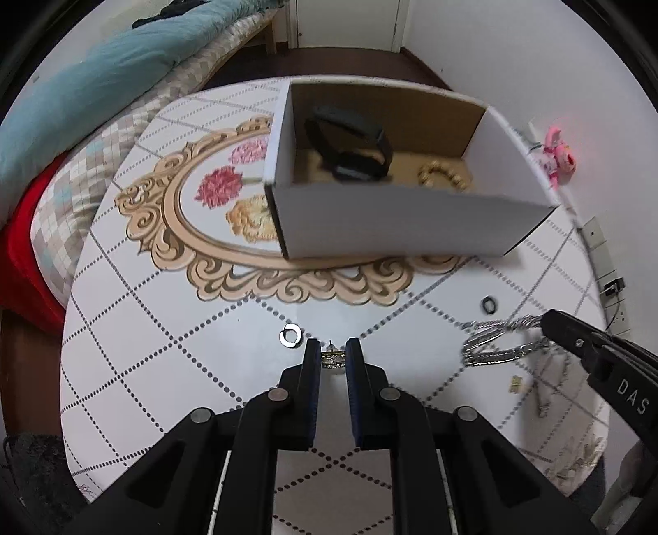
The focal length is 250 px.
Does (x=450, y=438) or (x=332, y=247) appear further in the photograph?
(x=332, y=247)

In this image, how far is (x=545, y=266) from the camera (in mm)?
176

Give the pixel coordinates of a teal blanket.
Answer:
(82, 91)

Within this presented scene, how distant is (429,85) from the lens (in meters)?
1.170

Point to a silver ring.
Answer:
(289, 334)

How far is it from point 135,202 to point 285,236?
18.3 centimetres

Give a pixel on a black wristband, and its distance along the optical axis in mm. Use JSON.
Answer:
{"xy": [350, 144], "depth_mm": 204}

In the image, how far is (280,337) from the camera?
0.483 feet

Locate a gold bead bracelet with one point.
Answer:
[448, 173]

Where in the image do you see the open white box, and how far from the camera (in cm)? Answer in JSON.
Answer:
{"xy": [403, 218], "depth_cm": 12.9}

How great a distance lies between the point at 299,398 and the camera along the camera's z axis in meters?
0.075

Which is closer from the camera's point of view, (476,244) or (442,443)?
(442,443)

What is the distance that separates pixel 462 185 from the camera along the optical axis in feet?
0.640

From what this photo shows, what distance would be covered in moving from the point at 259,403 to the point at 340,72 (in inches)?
66.93

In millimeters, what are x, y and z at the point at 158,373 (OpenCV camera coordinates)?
(-116, 63, 132)

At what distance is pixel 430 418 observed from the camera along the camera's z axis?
6.5cm

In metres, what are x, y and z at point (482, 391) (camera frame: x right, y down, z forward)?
(0.102, 0.076, 0.136)

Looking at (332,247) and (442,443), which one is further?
(332,247)

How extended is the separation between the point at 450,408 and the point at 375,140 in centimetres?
18.5

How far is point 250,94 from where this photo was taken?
26.0cm

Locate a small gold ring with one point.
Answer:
[332, 359]

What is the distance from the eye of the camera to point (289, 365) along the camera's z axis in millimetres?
141

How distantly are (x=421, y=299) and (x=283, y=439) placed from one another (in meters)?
0.128
